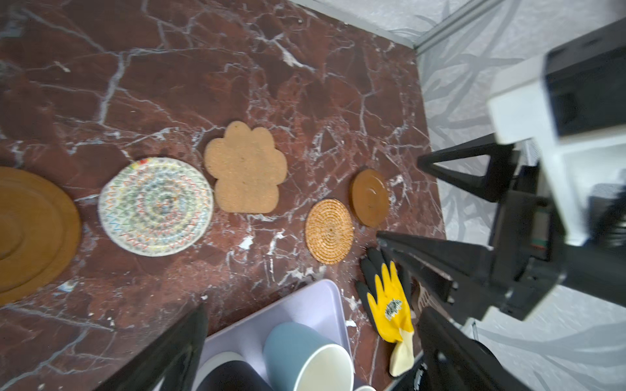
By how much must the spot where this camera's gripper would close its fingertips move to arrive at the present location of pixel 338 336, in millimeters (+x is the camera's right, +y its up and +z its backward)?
(47, -177, -284)

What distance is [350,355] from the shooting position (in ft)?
1.234

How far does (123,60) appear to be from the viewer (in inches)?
9.80

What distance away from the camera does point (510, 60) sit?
1.723 feet

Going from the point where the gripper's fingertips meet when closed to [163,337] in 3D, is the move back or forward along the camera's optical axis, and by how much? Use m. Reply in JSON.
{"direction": "back", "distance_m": 0.021}

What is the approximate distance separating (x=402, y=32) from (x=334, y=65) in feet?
1.061

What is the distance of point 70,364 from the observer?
20.6 cm

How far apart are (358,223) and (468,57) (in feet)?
1.760

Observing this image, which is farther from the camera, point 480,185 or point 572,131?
point 480,185

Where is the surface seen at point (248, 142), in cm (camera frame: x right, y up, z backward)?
(-9.1, 7.0, -31.7)

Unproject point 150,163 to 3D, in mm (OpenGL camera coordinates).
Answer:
(-183, 33, -249)

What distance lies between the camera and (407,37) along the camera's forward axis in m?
0.634

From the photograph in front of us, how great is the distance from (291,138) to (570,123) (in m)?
0.313

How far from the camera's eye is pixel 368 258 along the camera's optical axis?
0.436 meters

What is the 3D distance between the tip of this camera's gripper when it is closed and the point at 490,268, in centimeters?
10.4

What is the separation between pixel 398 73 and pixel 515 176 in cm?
46.7

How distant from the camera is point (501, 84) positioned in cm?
10.6

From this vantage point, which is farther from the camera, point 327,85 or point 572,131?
point 327,85

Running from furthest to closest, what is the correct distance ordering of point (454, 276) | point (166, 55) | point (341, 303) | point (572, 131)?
point (341, 303), point (166, 55), point (454, 276), point (572, 131)

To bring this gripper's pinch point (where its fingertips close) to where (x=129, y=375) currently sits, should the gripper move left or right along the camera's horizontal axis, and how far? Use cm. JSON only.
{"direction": "left", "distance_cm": 4.9}

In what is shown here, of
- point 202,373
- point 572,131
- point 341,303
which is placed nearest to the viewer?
point 572,131

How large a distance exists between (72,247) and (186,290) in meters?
0.112

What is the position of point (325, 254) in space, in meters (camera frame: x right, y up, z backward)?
(0.024, -0.096, -0.377)

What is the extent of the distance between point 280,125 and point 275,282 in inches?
9.01

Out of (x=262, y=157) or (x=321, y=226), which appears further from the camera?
(x=321, y=226)

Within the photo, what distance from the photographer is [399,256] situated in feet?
0.586

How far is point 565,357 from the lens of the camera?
0.525 meters
